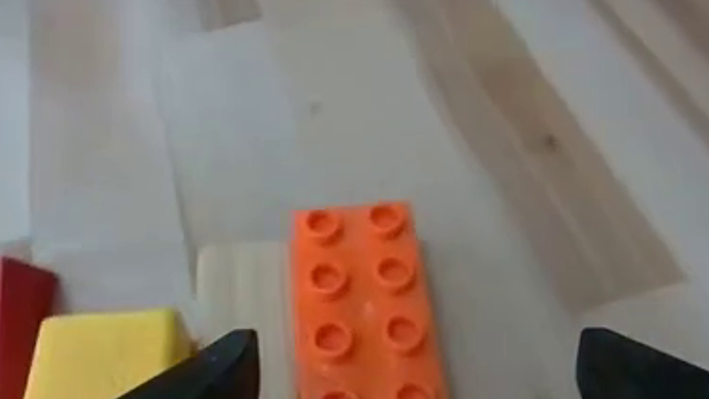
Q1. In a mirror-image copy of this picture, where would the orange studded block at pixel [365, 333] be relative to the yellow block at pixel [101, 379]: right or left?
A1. left

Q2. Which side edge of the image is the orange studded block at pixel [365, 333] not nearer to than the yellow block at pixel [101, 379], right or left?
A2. left

